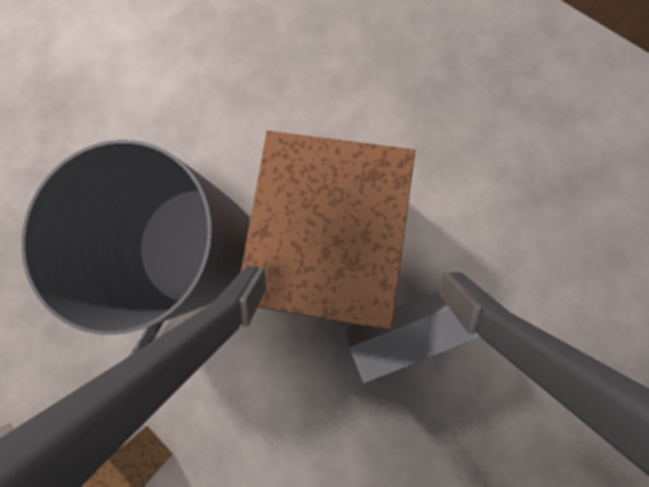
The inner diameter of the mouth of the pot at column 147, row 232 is 0.10 m.
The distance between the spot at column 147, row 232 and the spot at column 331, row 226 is 0.17 m.
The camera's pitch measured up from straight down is 6°.
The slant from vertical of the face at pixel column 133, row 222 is 3°.
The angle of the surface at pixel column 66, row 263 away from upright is 1°.
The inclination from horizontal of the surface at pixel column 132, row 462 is 90°.
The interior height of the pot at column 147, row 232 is 0.08 m.
